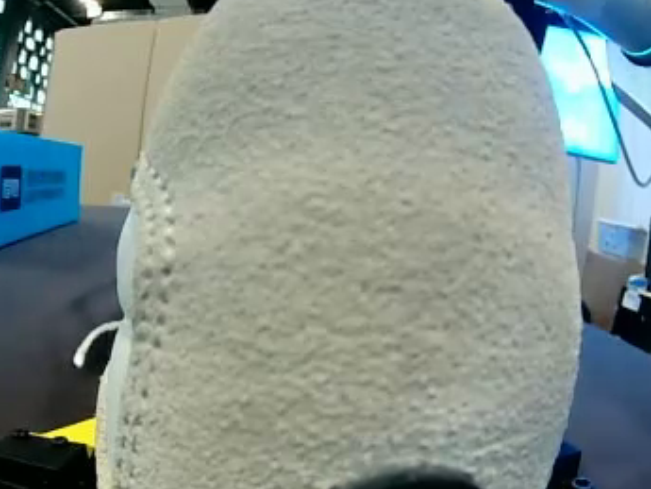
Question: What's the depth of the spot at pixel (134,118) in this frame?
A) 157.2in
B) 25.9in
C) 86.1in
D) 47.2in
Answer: C) 86.1in

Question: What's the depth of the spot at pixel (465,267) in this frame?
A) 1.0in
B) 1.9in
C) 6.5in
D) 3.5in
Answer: B) 1.9in

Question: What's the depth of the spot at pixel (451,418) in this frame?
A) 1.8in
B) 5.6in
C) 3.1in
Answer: A) 1.8in

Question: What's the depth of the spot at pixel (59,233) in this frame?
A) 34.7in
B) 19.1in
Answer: B) 19.1in

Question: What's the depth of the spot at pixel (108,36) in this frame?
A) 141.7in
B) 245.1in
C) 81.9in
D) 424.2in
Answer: C) 81.9in

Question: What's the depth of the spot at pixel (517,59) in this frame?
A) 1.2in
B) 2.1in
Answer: B) 2.1in

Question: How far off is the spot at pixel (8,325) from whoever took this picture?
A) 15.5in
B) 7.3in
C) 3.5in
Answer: B) 7.3in

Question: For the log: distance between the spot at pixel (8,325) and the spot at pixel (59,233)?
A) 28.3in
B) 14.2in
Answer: B) 14.2in

